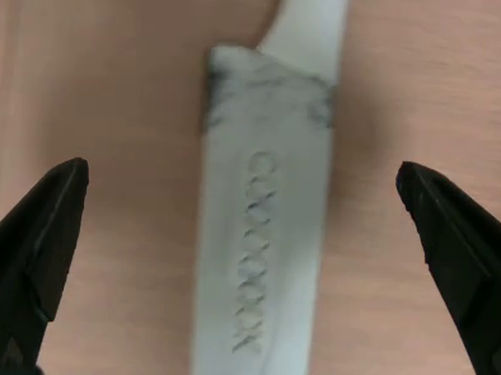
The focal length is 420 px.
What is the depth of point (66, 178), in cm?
10.7
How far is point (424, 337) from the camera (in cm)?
15.1
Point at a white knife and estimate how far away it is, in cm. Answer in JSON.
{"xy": [272, 81], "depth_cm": 14.2}
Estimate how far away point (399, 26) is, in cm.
15.3
